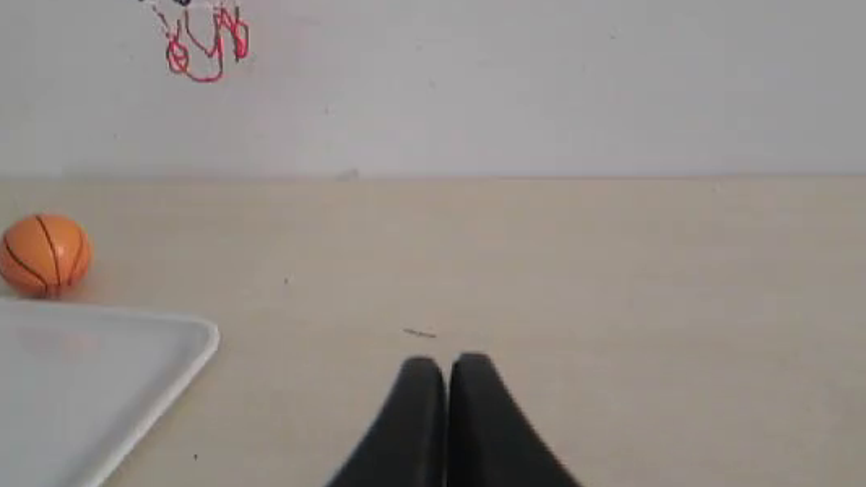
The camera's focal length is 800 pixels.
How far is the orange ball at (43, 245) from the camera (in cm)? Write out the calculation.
True size ≈ 5.7 cm
Endpoints: (43, 215), (43, 296)
Apparent size = 296 - 215 = 81 px
Depth = focal length * true size / apparent size = 800 * 5.7 / 81 = 56.3 cm
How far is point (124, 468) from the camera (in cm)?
41.3
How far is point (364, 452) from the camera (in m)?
0.088
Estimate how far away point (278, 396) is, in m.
0.455
